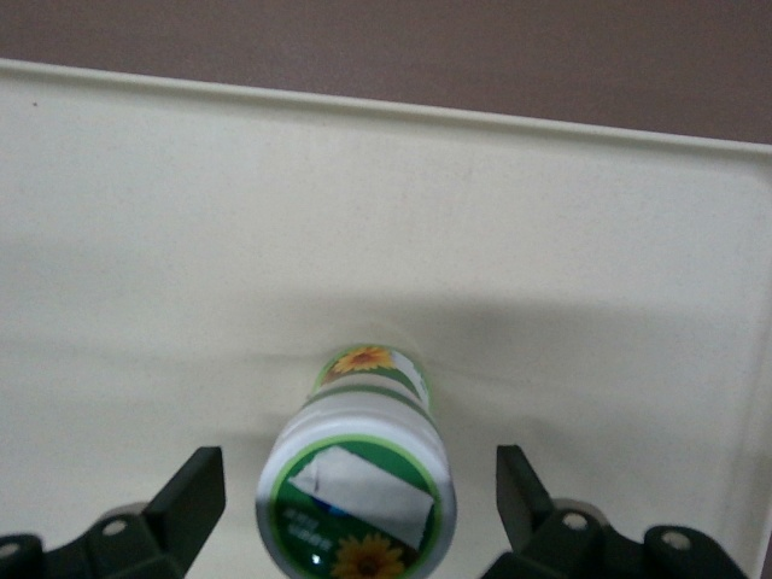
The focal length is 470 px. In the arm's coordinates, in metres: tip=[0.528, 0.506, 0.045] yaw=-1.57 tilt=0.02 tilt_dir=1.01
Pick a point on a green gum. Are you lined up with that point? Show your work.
Green gum: at (358, 490)
Spot straight below the gripper: (362, 449)
Error right in the image ~ 0.002 m
Error up in the image ~ 0.006 m (measured in the arm's xy plane; from this camera angle, the point appears below the landing spot)
Image right, in the arm's axes = (cos(yaw), sin(yaw)) = (cos(-1.57), sin(-1.57)) = (0.001, -1.000)
Image up, in the arm's axes = (-sin(yaw), cos(yaw)) = (1.000, 0.001)
Move = error right * image right + error up * image up = 0.002 * (0.001, -1.000) + 0.006 * (1.000, 0.001) = (0.006, -0.002) m
New position = tip + move = (0.528, 0.506) + (0.006, -0.002) = (0.534, 0.504) m
Distance to move = sqrt(0.006**2 + (-0.002)**2) = 0.006 m
Lined up (within 0.02 m)? 0.006 < 0.02, so yes
